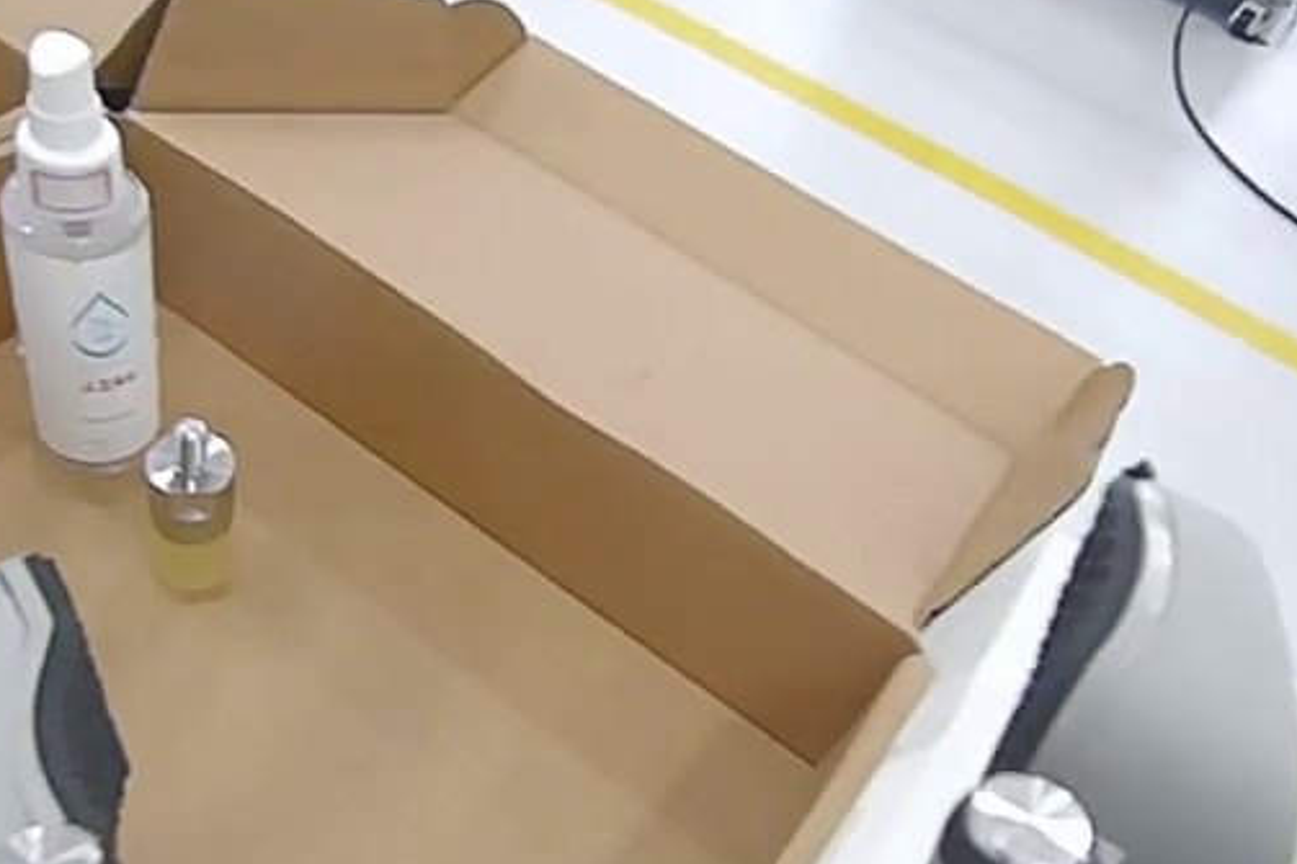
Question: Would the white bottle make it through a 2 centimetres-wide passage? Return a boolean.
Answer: false

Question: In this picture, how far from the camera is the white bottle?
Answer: The camera is separated from the white bottle by 33.7 centimetres.

